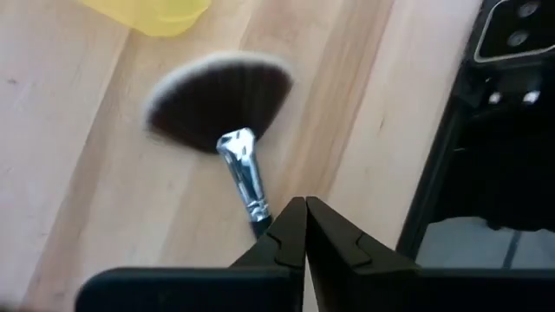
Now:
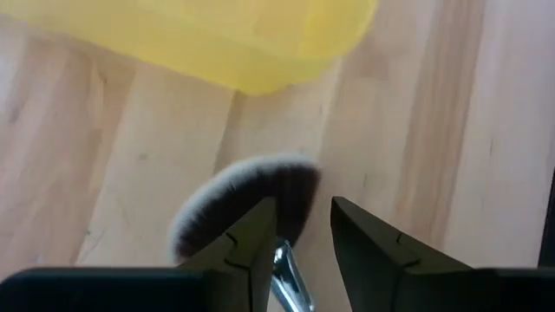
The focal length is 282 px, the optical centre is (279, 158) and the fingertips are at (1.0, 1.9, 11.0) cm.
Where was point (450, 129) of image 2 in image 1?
[348, 101]
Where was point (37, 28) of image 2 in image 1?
out of view
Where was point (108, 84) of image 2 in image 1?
out of view
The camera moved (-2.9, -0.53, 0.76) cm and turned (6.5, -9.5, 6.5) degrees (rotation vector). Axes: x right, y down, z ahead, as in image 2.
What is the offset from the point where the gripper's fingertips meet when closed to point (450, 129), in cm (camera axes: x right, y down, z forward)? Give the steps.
Same point in image 1: (348, 101)
Lens distortion: small
Without the rotation = (348, 101) rotated by (-6.5, 9.5, -6.5) degrees = (393, 121)
Shift in x = 393 - 450 = -57 px
Pixels from centre = 393 - 279 = 114 px
Depth = (focal length · move right - pixels from centre · move ahead) / shift = (282 · (-2.9) - 114 · 0.76) / (-57) = (-817.8 - 86.64) / (-57) = -904.44 / (-57) = 15.9 cm
Right of the camera = (x - centre x) · depth / focal length = (450 - 279) · 15.9 / 282 = 9.6 cm
Down from the camera = (y - centre y) · depth / focal length = (129 - 158) · 15.9 / 282 = -1.6 cm
From the fingertips = (right, down, depth) - fingertips = (9.6, -1.6, 15.9) - (1.0, 1.9, 11.0) = (8.6, -3.5, 4.9) cm
Is that point where the fingertips would close? no
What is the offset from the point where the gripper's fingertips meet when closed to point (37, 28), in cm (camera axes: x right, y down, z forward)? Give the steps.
Same point in image 1: out of view, so can't triangulate
Depth by eye ≈ 11.7 cm
Right of the camera ≈ -10.2 cm
Down from the camera ≈ -5.5 cm
From the fingertips = (right, down, depth) - fingertips = (-10.2, -5.5, 11.7) - (1.0, 1.9, 11.0) = (-11.2, -7.4, 0.7) cm
Is that point where the fingertips would close? no
